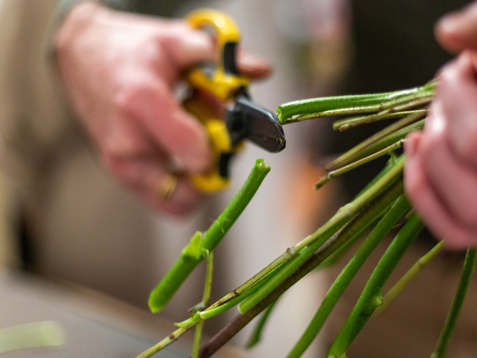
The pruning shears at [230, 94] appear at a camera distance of 380 millimeters.
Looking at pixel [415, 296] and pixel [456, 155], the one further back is pixel [415, 296].
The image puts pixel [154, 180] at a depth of 476 millimeters.
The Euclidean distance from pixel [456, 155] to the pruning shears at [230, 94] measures 226 millimeters.
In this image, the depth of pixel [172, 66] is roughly 444 millimeters.
